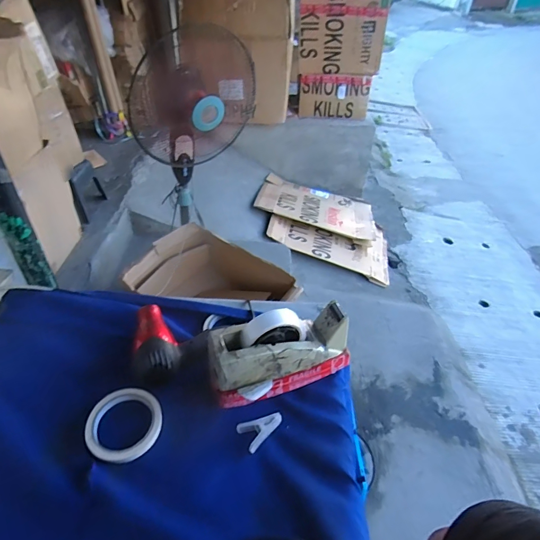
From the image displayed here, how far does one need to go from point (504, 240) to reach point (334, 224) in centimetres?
119.2

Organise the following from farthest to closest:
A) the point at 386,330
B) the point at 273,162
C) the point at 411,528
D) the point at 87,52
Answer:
the point at 273,162 → the point at 87,52 → the point at 386,330 → the point at 411,528

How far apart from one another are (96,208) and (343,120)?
5.460 feet

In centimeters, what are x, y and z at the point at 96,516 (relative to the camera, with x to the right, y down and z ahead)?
(-19.9, 28.3, 44.1)

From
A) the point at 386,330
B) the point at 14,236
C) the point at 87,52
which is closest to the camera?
the point at 14,236

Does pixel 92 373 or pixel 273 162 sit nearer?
pixel 92 373

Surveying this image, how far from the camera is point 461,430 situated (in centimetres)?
145.8

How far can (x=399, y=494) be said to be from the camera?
1.311 m

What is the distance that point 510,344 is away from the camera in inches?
75.62

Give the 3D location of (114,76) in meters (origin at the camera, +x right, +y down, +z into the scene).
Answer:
(-0.853, -1.066, 2.116)

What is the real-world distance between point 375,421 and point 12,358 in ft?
4.233

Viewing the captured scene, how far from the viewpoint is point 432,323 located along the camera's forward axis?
1.880 m

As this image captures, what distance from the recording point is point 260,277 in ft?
4.624

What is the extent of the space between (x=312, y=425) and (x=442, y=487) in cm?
108.8

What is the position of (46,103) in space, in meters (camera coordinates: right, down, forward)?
(-0.816, -0.611, 1.408)

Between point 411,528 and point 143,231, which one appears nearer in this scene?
point 411,528

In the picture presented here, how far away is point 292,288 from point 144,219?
3.016 ft

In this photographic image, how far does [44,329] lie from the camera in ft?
2.040

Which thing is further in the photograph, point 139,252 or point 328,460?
point 139,252

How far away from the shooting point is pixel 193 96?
1.092m

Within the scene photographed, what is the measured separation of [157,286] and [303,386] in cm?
85.2

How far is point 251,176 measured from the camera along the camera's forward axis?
2.598 m

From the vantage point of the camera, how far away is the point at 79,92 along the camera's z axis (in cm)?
207.0
